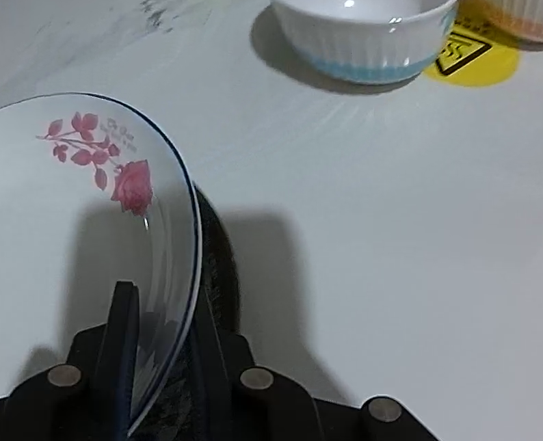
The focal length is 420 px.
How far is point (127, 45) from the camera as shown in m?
0.300

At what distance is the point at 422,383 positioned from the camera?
0.153 m

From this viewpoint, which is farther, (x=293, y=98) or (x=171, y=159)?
(x=293, y=98)

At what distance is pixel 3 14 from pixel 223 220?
1.482 feet

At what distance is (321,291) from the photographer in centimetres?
17.9

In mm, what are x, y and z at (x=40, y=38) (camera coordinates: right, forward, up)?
(-222, 340, 181)

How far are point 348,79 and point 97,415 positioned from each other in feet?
0.661

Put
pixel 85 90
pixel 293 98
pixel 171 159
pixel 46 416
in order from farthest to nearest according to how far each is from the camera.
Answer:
1. pixel 85 90
2. pixel 293 98
3. pixel 171 159
4. pixel 46 416

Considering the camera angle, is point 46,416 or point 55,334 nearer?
point 46,416

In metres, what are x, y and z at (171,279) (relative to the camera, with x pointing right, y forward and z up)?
(-0.030, 0.124, -0.018)

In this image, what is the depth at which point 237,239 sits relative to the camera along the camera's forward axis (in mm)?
197

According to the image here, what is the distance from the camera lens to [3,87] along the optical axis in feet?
1.006

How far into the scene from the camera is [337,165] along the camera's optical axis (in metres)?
0.211

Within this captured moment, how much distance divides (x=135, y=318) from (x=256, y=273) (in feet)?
0.303

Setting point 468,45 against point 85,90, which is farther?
point 85,90

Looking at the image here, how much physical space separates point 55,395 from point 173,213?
74mm

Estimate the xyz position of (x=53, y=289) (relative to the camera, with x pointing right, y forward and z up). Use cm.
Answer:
(-8.3, 14.5, -2.9)

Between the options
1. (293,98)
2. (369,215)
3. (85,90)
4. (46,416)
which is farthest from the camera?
(85,90)

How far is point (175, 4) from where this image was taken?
1.058 feet

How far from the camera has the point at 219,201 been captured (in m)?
0.210

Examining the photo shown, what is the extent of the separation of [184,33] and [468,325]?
274mm

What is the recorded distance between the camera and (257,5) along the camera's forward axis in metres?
0.301

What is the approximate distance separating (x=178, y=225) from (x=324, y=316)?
8.0 centimetres
